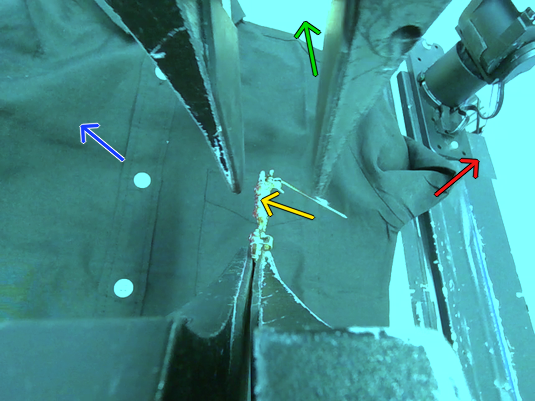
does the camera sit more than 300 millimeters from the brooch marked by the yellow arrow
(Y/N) N
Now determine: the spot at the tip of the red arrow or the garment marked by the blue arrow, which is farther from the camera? spot at the tip of the red arrow
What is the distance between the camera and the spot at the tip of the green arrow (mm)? 393
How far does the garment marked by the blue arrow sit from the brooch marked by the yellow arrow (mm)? 173
